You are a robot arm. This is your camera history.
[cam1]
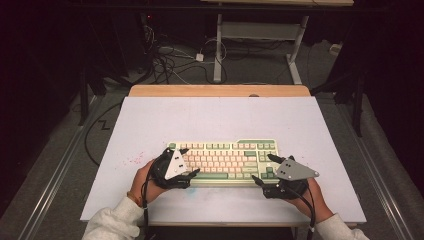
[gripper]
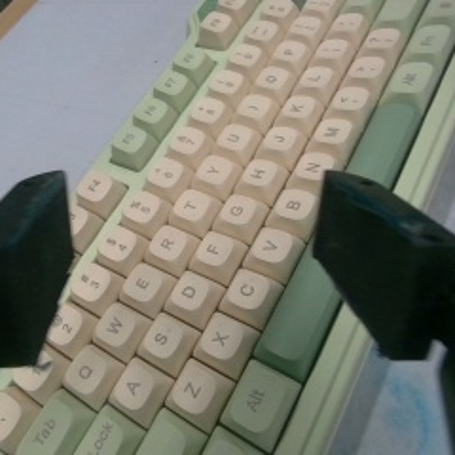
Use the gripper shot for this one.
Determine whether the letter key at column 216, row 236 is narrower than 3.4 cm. Yes
